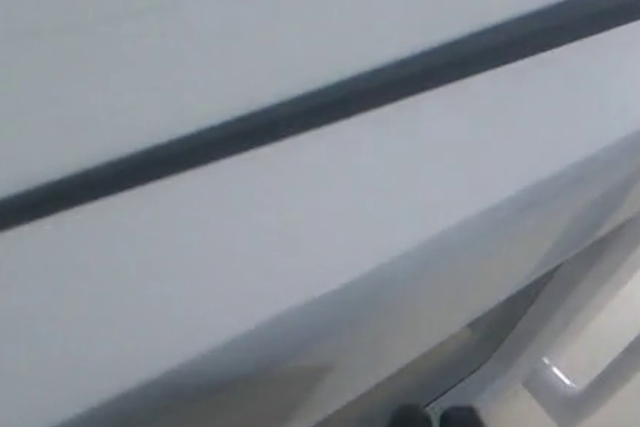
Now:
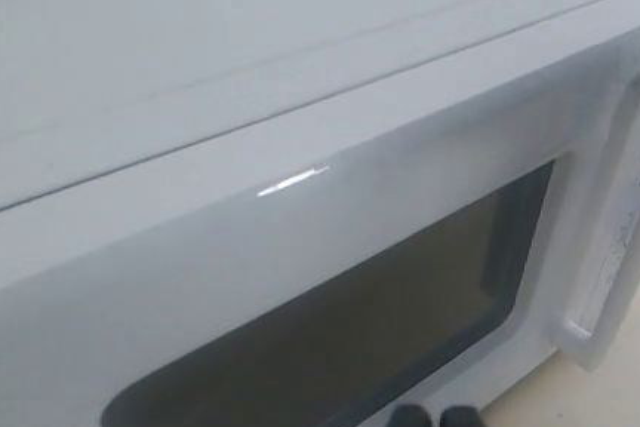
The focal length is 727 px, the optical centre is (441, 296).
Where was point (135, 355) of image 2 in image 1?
out of view
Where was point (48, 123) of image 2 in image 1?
out of view
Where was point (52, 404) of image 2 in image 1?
out of view
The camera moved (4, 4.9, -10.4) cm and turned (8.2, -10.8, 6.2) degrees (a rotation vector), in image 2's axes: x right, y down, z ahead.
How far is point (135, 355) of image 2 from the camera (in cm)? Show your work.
Same point in image 1: out of view, so can't triangulate
Estimated depth ≈ 20.4 cm
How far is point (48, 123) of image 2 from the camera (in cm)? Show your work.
Same point in image 1: out of view, so can't triangulate
Estimated depth ≈ 21.7 cm
